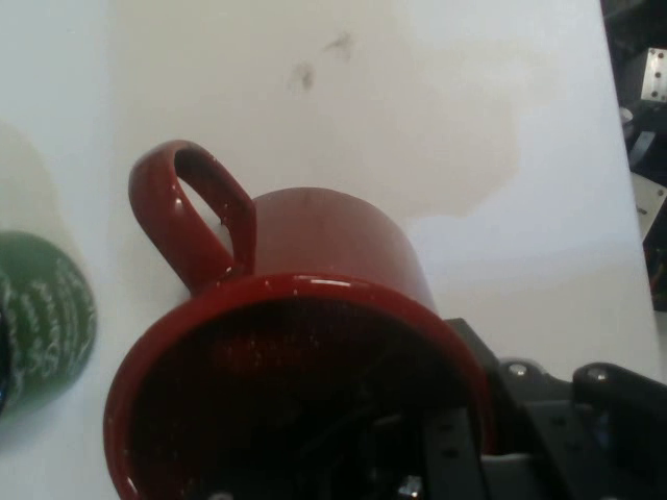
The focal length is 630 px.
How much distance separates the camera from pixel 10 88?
0.287 m

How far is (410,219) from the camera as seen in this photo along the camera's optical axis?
275 millimetres

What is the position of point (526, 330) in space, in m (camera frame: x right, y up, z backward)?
(0.083, -0.035, -0.273)

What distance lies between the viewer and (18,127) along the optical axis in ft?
0.946

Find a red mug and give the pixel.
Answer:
[313,344]

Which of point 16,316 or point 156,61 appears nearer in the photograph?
point 16,316

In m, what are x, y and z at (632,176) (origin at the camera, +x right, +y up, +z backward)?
(0.261, 0.064, -0.559)

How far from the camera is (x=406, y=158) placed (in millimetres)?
274

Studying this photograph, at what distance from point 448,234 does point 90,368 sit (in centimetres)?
17.4

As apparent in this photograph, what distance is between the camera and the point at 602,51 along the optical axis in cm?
26.4

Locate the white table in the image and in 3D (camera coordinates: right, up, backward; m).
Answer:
(469, 124), at (0.058, 0.054, -0.271)

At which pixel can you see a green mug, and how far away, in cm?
(43, 314), 24.2 cm

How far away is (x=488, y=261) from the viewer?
0.897 feet

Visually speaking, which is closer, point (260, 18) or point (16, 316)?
point (16, 316)

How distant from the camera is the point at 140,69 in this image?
282 millimetres

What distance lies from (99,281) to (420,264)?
5.72 inches

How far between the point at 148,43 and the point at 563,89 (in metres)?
0.180

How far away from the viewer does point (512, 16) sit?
26.7cm

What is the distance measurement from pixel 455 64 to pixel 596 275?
0.355 ft

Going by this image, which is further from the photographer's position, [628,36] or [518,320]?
[628,36]
